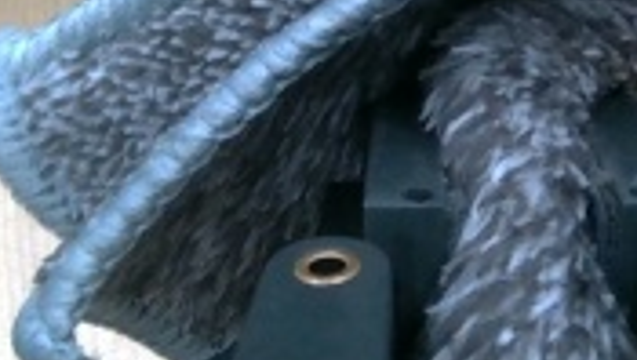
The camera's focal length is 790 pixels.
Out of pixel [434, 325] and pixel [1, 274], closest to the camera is pixel [434, 325].
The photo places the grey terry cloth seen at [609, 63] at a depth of 80 mm.
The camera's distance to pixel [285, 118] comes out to 80 mm.
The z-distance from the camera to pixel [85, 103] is 80 mm.
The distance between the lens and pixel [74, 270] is 78 mm.
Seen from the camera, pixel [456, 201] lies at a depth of 74 mm.
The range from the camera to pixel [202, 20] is 78 mm.
